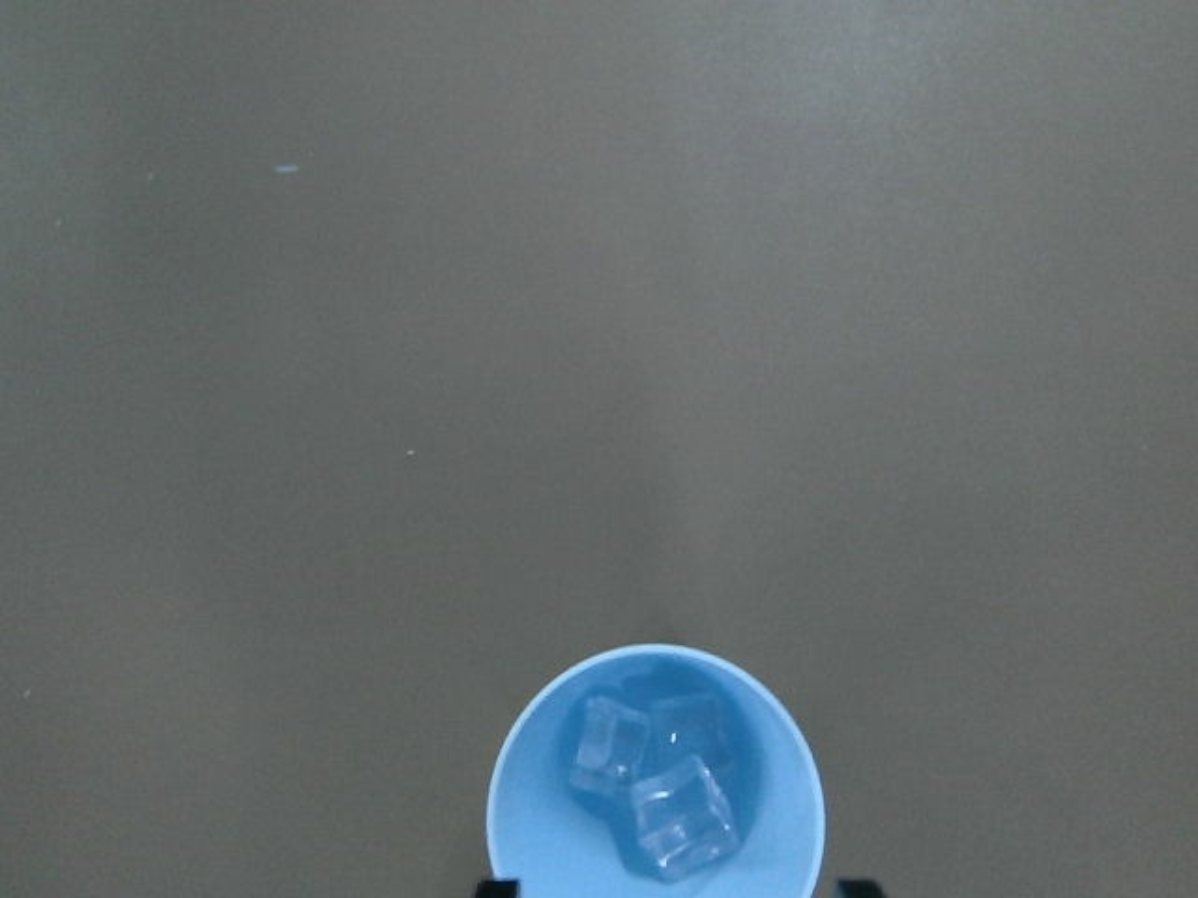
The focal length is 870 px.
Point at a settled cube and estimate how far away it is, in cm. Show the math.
Pixel: (687, 721)
Edge pixels: (651, 741), (726, 733)
Span in the image = sqrt((726 - 651)^2 + (741 - 733)^2) = 75 px
Actual span ≈ 2.3 cm
Distance = focal length * actual span / span in the image = 870 * 2.3 / 75 = 26.7 cm
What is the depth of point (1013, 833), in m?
0.267
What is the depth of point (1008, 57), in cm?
30.6
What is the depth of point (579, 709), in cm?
26.4
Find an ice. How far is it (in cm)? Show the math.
Pixel: (680, 805)
Edge pixels: (637, 840), (724, 797)
Span in the image = sqrt((724 - 637)^2 + (840 - 797)^2) = 97 px
Actual span ≈ 2.9 cm
Distance = focal length * actual span / span in the image = 870 * 2.9 / 97 = 26.0 cm
